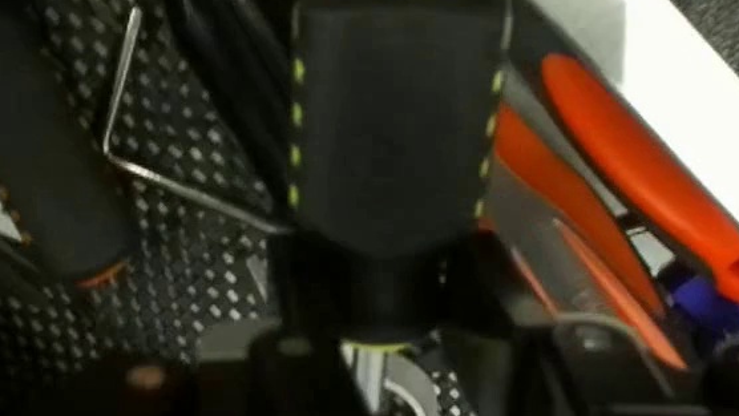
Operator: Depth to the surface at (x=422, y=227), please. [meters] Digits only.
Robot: 0.162
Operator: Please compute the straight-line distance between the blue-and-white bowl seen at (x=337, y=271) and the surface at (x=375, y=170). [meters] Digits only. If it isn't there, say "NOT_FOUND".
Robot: NOT_FOUND
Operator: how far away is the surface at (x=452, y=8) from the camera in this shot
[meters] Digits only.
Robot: 0.151
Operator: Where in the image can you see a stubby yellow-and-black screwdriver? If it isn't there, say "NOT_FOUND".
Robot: (x=399, y=106)
